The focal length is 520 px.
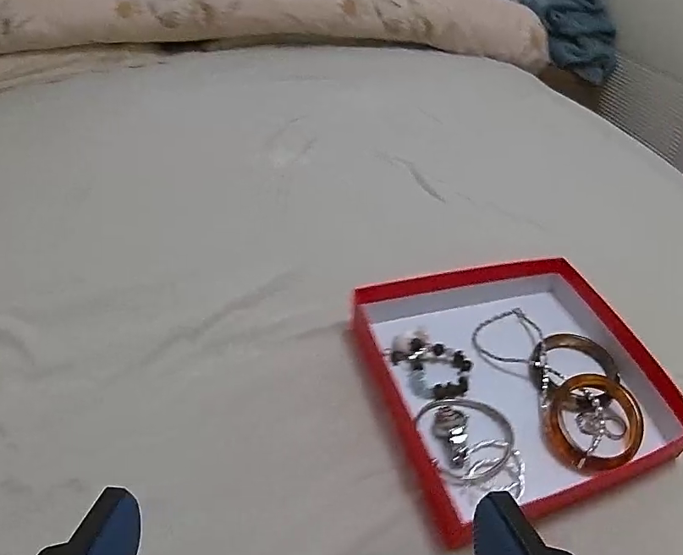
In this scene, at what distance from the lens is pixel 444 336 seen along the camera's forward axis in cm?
41.3

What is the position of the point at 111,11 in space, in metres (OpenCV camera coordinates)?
(-0.557, -0.698, 1.109)

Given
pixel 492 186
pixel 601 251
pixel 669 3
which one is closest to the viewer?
pixel 601 251

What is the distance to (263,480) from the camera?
0.993ft

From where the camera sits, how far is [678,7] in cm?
123.8

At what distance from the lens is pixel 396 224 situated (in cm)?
55.5

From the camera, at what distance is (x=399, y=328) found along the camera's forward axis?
1.367ft

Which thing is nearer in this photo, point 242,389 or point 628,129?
point 242,389

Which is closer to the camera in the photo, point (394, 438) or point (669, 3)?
point (394, 438)

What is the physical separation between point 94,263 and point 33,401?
18.0 cm

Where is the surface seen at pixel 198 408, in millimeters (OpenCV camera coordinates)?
(-99, 90, 345)

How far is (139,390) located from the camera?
354mm

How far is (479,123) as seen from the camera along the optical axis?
854mm

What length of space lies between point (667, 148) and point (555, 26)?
21.54 inches

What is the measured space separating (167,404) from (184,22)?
112.4cm

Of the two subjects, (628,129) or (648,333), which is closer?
(648,333)

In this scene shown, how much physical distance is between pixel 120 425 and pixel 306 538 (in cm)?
15.3

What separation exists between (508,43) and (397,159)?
0.87 metres

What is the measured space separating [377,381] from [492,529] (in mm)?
268

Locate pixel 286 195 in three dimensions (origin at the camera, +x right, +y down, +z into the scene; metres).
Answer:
(-0.062, -0.095, 0.598)

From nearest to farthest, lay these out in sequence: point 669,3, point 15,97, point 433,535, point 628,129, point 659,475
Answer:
point 433,535
point 659,475
point 15,97
point 669,3
point 628,129

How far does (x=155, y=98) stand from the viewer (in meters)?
0.92

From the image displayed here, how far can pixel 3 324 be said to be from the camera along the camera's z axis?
0.40 meters
